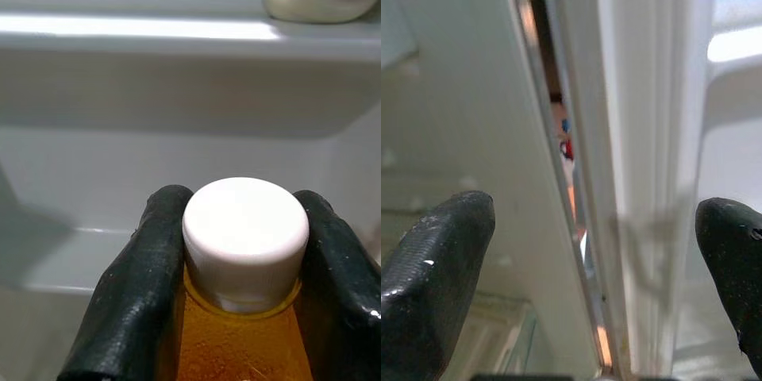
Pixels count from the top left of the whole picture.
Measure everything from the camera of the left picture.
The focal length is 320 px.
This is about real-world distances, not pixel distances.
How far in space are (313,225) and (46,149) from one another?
0.713 feet

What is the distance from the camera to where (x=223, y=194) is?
7.8 centimetres

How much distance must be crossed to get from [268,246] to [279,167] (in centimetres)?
16.0

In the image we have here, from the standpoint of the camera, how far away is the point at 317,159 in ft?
0.67

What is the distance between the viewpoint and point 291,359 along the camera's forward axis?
0.08 meters

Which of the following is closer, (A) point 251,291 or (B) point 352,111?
(A) point 251,291

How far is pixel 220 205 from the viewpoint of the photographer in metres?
0.07

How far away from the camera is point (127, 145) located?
8.89 inches

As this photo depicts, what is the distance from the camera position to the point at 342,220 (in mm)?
75

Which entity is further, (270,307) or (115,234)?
(115,234)

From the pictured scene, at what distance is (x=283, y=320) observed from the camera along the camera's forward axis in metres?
0.07

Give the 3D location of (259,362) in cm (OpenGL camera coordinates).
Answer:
(1.7, -4.3, -7.9)

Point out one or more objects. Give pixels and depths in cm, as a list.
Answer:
- orange bottle (233,345): 7.9 cm
- white cap (245,230): 6.8 cm

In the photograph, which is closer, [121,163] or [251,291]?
[251,291]

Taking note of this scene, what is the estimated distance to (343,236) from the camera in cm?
6.7

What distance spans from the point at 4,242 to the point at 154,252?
11.48 inches

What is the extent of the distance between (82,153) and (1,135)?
59 millimetres

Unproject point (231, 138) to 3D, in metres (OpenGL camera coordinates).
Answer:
(0.026, 0.033, -0.206)
